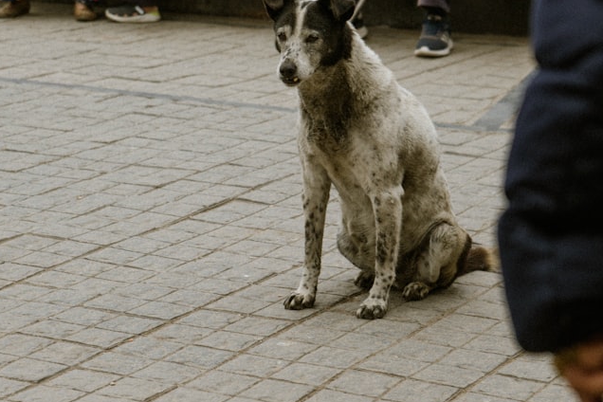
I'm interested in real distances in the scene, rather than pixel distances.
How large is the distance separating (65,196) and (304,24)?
1843 mm

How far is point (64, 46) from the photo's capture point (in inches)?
376

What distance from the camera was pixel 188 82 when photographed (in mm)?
8326

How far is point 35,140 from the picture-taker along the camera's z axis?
6.90 m

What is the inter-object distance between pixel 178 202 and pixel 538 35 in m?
4.43

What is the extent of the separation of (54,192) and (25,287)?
4.14 ft

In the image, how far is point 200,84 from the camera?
8268 millimetres

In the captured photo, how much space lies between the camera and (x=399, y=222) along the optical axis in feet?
14.9

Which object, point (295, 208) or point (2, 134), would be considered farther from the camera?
point (2, 134)

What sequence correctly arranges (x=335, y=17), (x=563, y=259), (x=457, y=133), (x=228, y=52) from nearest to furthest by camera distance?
(x=563, y=259) < (x=335, y=17) < (x=457, y=133) < (x=228, y=52)

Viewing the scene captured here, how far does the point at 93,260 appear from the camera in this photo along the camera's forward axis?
5.07m

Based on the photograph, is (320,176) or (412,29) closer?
(320,176)

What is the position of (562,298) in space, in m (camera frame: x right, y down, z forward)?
(0.28, 0.10, 1.45)

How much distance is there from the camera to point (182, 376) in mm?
3964

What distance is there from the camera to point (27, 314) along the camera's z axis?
4.49 m

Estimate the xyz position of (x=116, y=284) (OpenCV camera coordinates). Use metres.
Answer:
(-0.67, 0.30, 4.79)

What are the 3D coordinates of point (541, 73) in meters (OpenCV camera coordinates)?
(0.26, -0.14, 1.44)

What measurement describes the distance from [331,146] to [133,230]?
4.14ft

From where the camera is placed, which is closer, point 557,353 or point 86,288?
point 557,353

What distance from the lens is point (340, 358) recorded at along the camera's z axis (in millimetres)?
4146

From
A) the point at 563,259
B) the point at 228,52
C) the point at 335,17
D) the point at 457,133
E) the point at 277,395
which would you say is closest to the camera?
the point at 563,259

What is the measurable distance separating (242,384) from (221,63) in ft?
17.3

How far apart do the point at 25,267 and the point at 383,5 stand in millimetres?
5733
